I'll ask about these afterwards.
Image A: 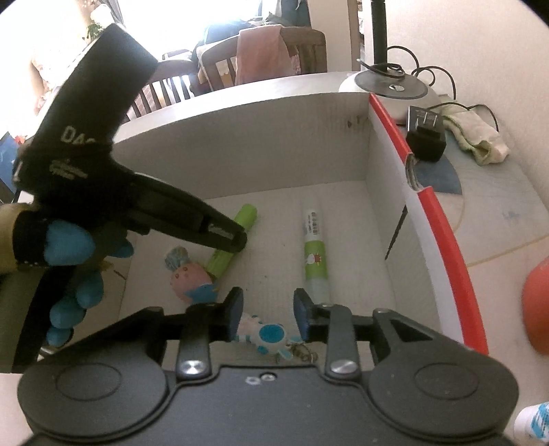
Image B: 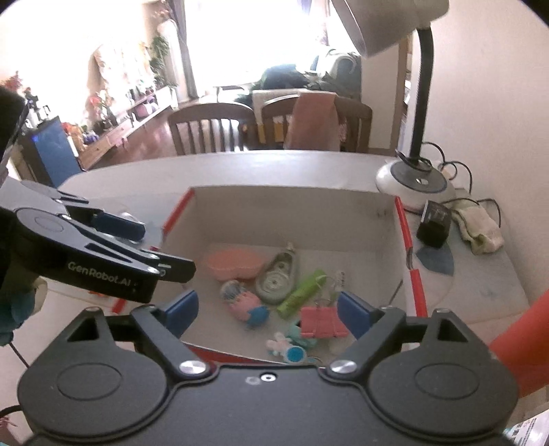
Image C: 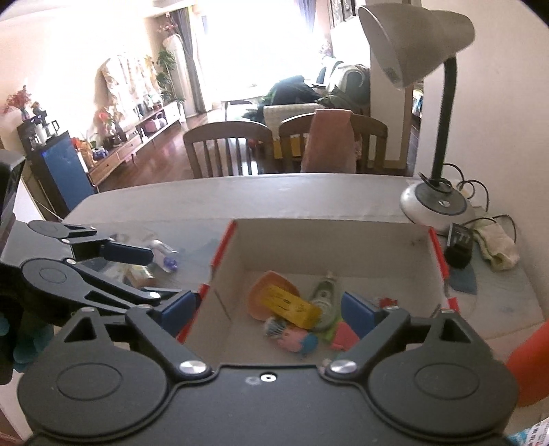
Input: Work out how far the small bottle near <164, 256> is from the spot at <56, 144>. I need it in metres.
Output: 2.458
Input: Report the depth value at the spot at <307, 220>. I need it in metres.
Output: 0.332
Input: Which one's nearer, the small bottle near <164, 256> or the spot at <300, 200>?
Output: small bottle near <164, 256>
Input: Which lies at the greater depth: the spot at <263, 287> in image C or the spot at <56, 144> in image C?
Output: spot at <56, 144> in image C
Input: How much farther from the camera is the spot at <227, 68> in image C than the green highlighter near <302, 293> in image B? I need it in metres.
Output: 3.806
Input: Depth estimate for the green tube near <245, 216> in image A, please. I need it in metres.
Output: 0.247
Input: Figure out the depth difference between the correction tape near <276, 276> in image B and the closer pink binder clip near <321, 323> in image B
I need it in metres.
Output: 0.076
